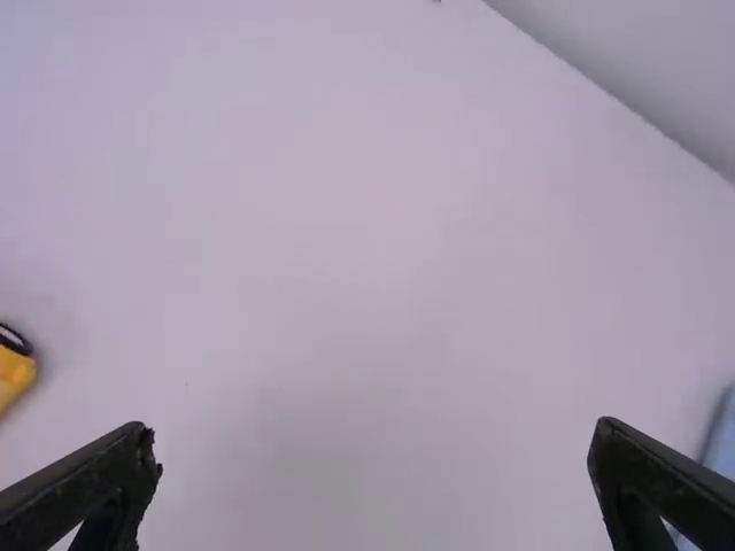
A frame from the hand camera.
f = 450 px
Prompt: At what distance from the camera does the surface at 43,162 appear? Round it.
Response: 0.26 m

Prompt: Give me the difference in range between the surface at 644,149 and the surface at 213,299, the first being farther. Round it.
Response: 0.10 m

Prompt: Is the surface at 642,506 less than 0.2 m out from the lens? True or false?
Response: true

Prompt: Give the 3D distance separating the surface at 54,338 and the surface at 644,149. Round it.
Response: 0.42 m

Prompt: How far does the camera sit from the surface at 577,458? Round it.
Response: 0.27 m

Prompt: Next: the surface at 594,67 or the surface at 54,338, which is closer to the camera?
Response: the surface at 54,338

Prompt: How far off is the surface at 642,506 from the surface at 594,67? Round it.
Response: 0.39 m

